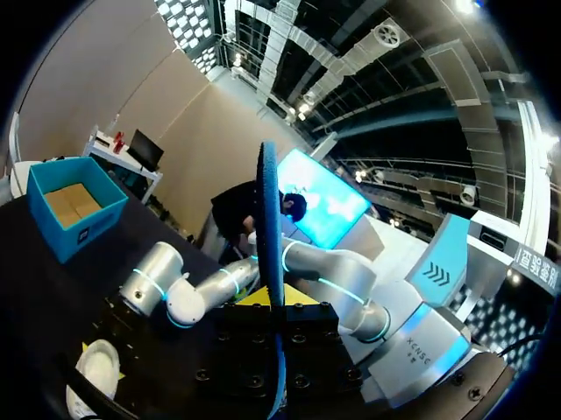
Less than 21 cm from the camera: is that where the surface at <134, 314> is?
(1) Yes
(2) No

(2)

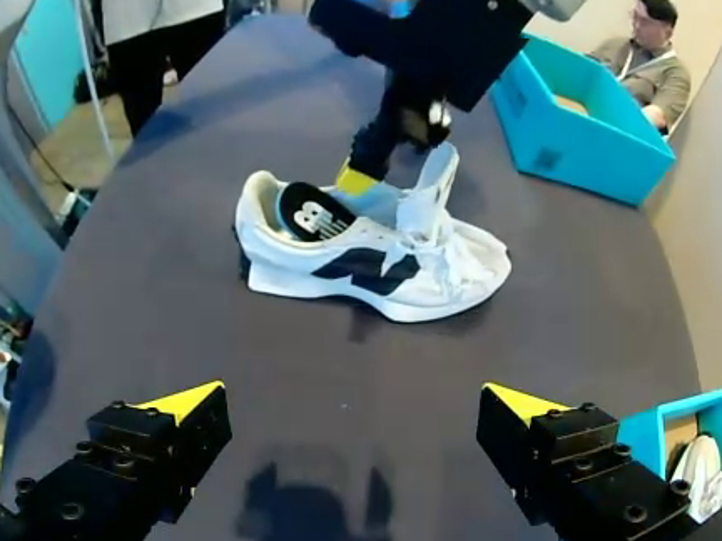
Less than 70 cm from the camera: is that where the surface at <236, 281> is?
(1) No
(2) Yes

(2)

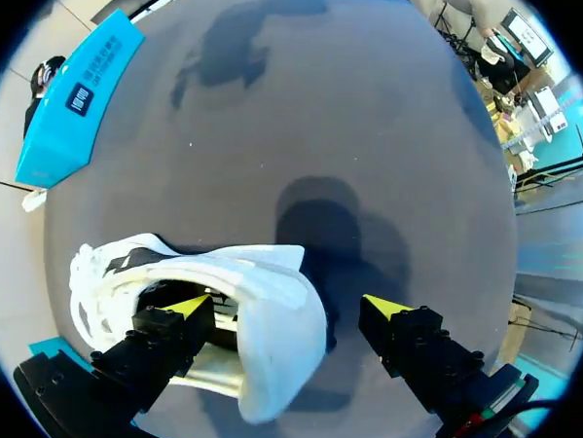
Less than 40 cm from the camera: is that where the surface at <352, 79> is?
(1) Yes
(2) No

(1)

